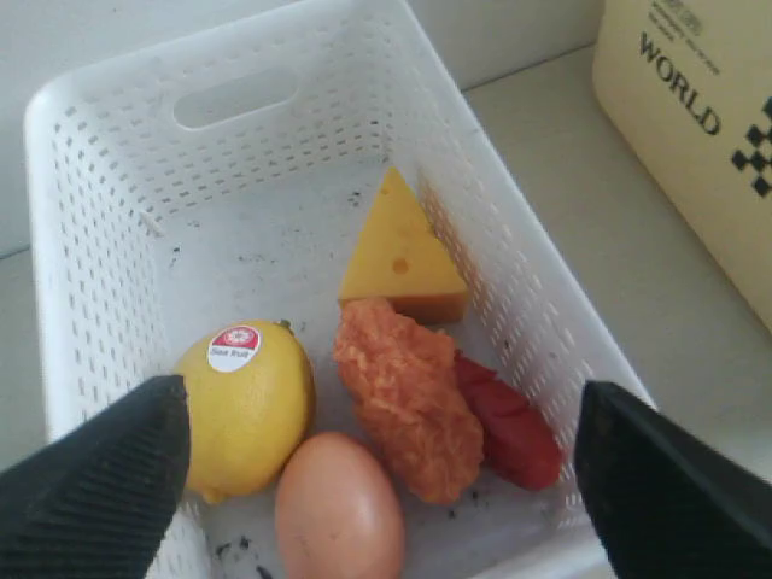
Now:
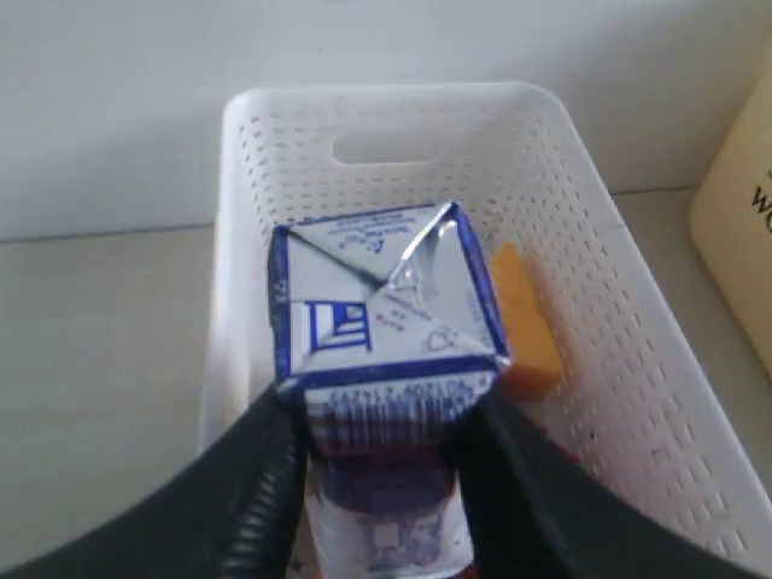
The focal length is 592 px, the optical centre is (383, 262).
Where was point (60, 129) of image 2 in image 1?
out of view
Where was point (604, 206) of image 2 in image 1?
[458, 110]
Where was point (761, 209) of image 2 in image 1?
[650, 56]
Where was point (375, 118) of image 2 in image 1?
[208, 71]
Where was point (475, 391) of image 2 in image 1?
moved
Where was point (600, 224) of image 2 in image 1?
[459, 131]
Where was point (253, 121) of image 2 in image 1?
[70, 113]
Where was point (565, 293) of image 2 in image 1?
[453, 208]
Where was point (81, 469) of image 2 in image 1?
hidden
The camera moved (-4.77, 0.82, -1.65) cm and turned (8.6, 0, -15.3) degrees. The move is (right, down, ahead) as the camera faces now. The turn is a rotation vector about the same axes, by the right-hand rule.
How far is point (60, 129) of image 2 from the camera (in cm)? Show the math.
Match in image 1: out of view, so can't triangulate
Estimated depth ~ 26.1 cm
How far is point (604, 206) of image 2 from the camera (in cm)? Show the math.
Match in image 1: (458, 110)
Lens distortion: small
With the camera's turn undone = (458, 110) rotated by (-8.6, 0, 15.3) degrees = (481, 225)
Shift in x = 481 - 604 = -123 px
Pixels from centre = 481 - 383 = 98 px
Depth = (focal length * move right - pixels from centre * move ahead) / shift = (592 * (-4.77) - 98 * (-1.65)) / (-123) = (-2823.84 - (-161.7)) / (-123) = -2662.14 / (-123) = 21.6 cm
